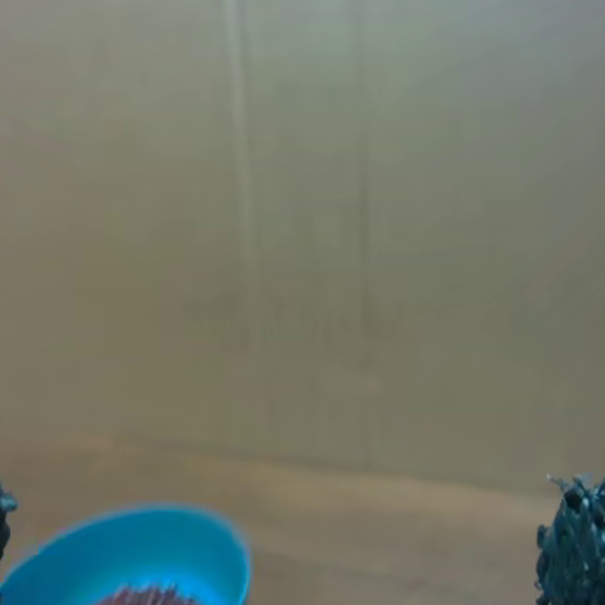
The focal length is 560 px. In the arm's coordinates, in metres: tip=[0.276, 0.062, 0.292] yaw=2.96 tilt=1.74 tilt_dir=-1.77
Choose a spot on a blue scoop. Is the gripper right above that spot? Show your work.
Blue scoop: pixel (158, 545)
Where the gripper would land: below the image
Gap right in the image ≈ -0.115 m
Gap up in the image ≈ 0.288 m
Image right, in the arm's axes = (cos(yaw), sin(yaw)) = (cos(2.96), sin(2.96)) = (-0.984, 0.181)
Image up, in the arm's axes = (-sin(yaw), cos(yaw)) = (-0.181, -0.984)
Move = gap right × image right + gap up × image up = -0.115 × (-0.984, 0.181) + 0.288 × (-0.181, -0.984) = (0.061, -0.304) m
New position = tip + move = (0.276, 0.062) + (0.061, -0.304) = (0.337, -0.242) m
Distance to move = √(0.061² + (-0.304)²) = 0.310 m
Lined up (within 0.02 m)? 0.310 ≥ 0.02, so no
